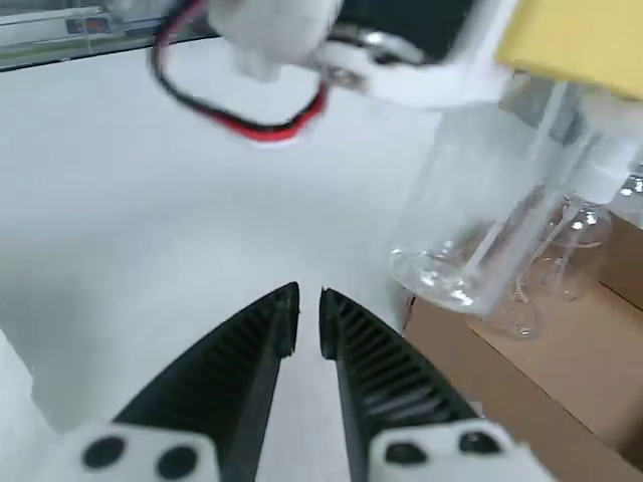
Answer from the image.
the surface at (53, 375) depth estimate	25.5 cm
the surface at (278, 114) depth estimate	50.8 cm
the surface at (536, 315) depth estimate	33.2 cm
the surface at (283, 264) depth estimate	33.6 cm
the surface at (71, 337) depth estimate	27.3 cm
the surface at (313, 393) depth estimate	25.9 cm
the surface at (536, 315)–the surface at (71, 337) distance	31.1 cm
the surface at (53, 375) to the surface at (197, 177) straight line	20.5 cm
